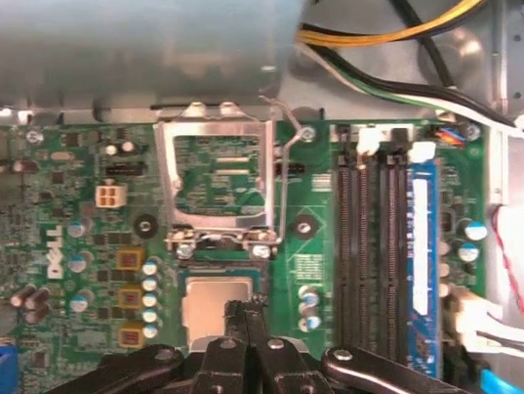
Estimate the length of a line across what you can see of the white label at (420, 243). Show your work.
Real span ≈ 5.4 cm
Opposite edges: (420, 179), (420, 314)
Apparent span = 314 - 179 = 135 px
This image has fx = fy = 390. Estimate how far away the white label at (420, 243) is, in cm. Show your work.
Distance = focal length * real span / apparent span = 390 * 5.4 / 135 = 15.6 cm
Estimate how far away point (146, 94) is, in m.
0.157
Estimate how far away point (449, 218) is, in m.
0.167
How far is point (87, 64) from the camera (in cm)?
10.7
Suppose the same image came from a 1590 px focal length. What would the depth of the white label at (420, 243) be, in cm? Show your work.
Distance = focal length * real span / apparent span = 1590 * 5.4 / 135 = 63.6 cm
